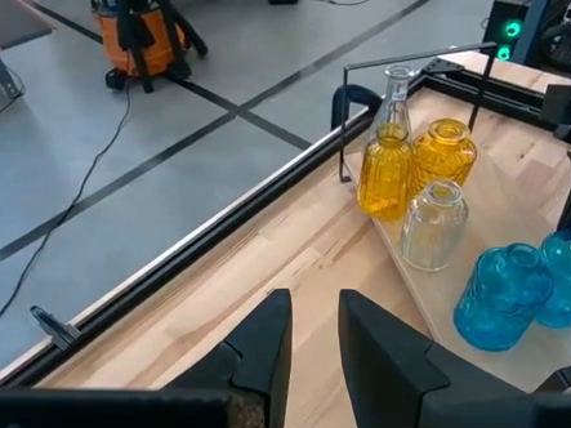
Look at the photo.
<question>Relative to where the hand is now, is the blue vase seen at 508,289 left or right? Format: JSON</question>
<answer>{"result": "right"}</answer>
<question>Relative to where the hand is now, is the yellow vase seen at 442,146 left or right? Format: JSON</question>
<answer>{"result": "right"}</answer>
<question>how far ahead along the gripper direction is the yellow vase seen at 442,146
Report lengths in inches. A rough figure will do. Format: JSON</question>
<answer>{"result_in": 15}</answer>
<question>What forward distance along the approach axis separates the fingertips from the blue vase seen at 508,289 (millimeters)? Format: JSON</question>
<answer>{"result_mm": 207}</answer>
